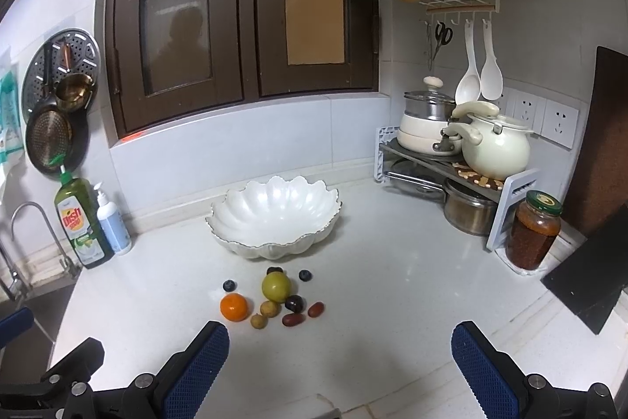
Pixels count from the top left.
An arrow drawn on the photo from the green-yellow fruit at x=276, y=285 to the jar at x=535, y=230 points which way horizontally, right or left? right
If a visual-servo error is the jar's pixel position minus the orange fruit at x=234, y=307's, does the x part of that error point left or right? right
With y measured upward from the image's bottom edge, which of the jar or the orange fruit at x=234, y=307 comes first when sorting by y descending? the jar
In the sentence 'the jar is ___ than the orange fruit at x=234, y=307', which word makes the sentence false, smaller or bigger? smaller
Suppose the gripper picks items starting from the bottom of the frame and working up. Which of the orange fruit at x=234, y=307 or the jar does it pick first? the orange fruit
